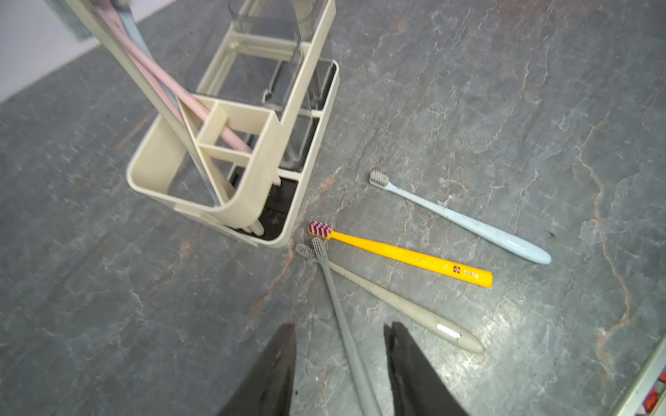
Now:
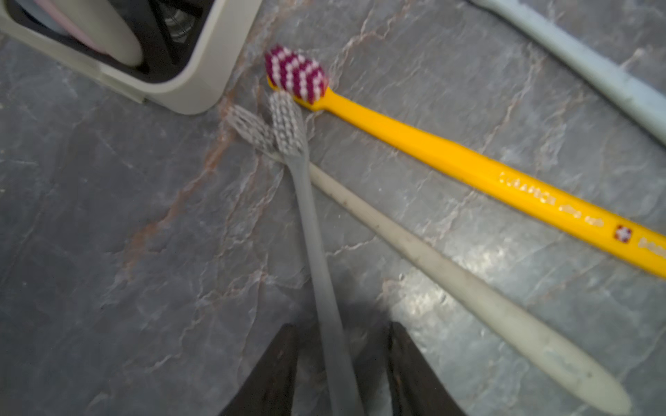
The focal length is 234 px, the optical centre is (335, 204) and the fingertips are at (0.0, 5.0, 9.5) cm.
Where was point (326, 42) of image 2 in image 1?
[328, 211]
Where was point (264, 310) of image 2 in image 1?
[315, 331]
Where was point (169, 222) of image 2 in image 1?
[269, 296]
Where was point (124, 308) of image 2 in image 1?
[249, 341]
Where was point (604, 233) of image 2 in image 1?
[450, 270]
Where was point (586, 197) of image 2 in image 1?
[445, 256]
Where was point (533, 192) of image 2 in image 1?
[419, 258]
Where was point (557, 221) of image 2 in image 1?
[433, 269]
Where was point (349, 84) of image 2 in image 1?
[339, 226]
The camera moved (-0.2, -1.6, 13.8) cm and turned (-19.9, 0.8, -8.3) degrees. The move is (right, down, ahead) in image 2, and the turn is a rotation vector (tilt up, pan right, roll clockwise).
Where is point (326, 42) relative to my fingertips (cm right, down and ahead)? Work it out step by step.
In image 1: (328, 211)
Lens distortion: small, but non-square pixels can throw off triangulation
Estimated depth ≈ 9.8 cm
Right of the camera ≈ -0.4 cm
Down from the camera ≈ -6.4 cm
Offset = (right, down, depth) - fingertips = (-0.4, -6.4, 9.8) - (0.0, 5.0, 9.5) = (-0.4, -11.4, 0.3) cm
Between the fingers? no
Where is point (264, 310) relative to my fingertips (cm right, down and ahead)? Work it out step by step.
In image 1: (315, 331)
Lens distortion: small, but non-square pixels can throw off triangulation
Estimated depth ≈ 9.8 cm
Right of the camera ≈ -3.0 cm
Down from the camera ≈ 4.2 cm
Offset = (right, down, depth) - fingertips = (-3.0, 4.2, 9.8) - (0.0, 5.0, 9.5) = (-3.0, -0.8, 0.3) cm
Between the fingers? maybe
